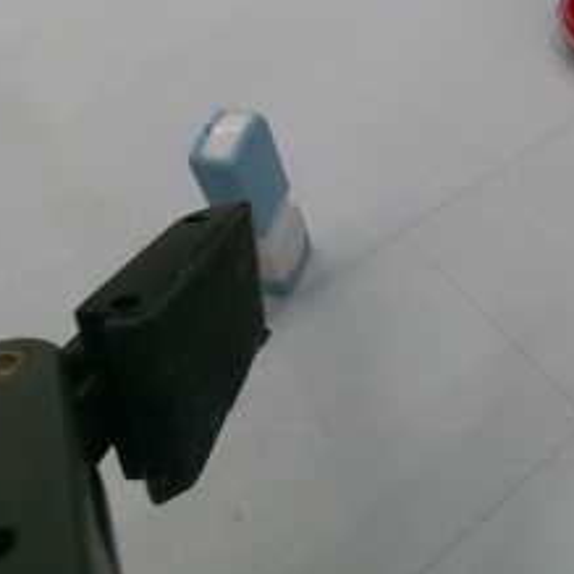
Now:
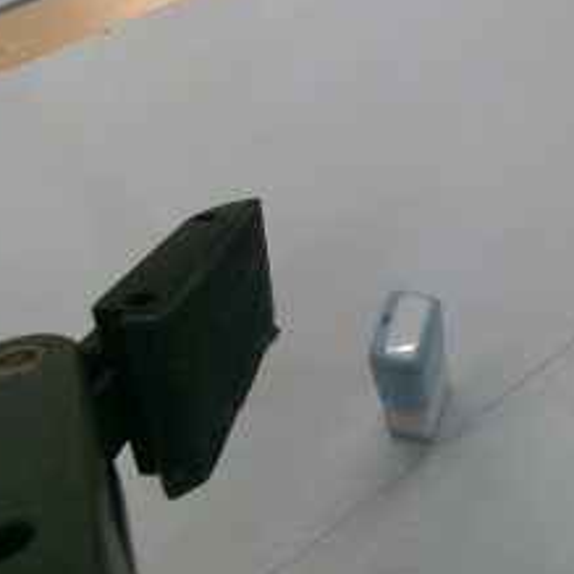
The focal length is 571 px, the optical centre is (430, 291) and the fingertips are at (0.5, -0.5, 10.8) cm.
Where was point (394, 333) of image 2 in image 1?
[214, 139]
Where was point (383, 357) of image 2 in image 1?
[203, 160]
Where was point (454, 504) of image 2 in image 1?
[305, 346]
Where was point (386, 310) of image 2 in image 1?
[209, 122]
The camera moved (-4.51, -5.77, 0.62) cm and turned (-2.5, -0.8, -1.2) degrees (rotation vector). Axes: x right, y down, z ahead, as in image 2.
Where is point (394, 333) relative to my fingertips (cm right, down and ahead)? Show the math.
Same point in image 1: (214, 139)
Lens distortion: small
With the camera's turn undone = (214, 139) rotated by (2.5, 0.8, 1.2) degrees = (224, 108)
Parallax in y = 108 - 333 = -225 px
Pixels from centre = 108 - 291 = -183 px
Depth = (focal length * move down - pixels from centre * move ahead) / parallax = (571 * (-5.77) - (-183) * 0.62) / (-225) = (-3294.67 - (-113.46)) / (-225) = -3181.21 / (-225) = 14.1 cm
Right of the camera = (x - centre x) * depth / focal length = (394 - 430) * 14.1 / 571 = -0.9 cm
Down from the camera = (y - centre y) * depth / focal length = (333 - 291) * 14.1 / 571 = 1.0 cm
Offset = (right, down, depth) - fingertips = (-0.9, 1.0, 14.1) - (0.5, -0.5, 10.8) = (-1.4, 1.5, 3.3) cm
Is that point where the fingertips would close? no
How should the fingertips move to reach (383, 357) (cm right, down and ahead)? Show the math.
Same point in image 1: (203, 160)
Lens distortion: small
With the camera's turn undone = (203, 160) rotated by (2.5, 0.8, 1.2) degrees = (213, 130)
Parallax in y = 130 - 357 = -227 px
Pixels from centre = 130 - 291 = -161 px
Depth = (focal length * move down - pixels from centre * move ahead) / parallax = (571 * (-5.77) - (-161) * 0.62) / (-227) = (-3294.67 - (-99.82)) / (-227) = -3194.85 / (-227) = 14.1 cm
Right of the camera = (x - centre x) * depth / focal length = (383 - 430) * 14.1 / 571 = -1.2 cm
Down from the camera = (y - centre y) * depth / focal length = (357 - 291) * 14.1 / 571 = 1.6 cm
Offset = (right, down, depth) - fingertips = (-1.2, 1.6, 14.1) - (0.5, -0.5, 10.8) = (-1.7, 2.1, 3.3) cm
Is that point where the fingertips would close? no
